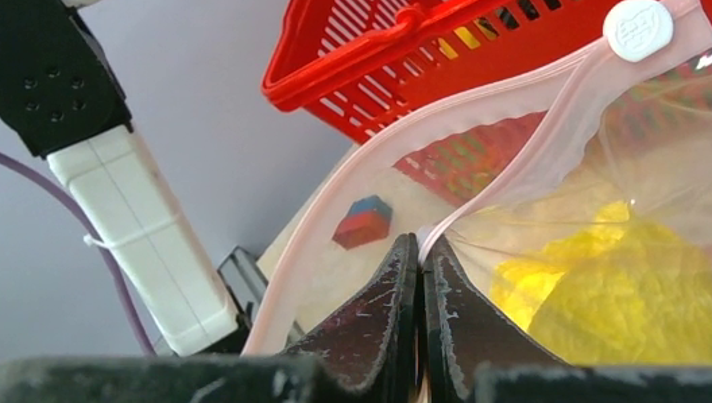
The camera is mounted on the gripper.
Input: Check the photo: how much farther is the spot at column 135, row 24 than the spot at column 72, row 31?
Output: The depth gap between the spot at column 72, row 31 and the farther spot at column 135, row 24 is 33.5 cm.
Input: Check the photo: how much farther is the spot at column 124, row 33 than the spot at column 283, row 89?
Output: The depth gap between the spot at column 283, row 89 and the farther spot at column 124, row 33 is 26.2 cm.
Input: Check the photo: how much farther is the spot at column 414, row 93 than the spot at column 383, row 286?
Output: The depth gap between the spot at column 383, row 286 and the farther spot at column 414, row 93 is 33.4 cm.
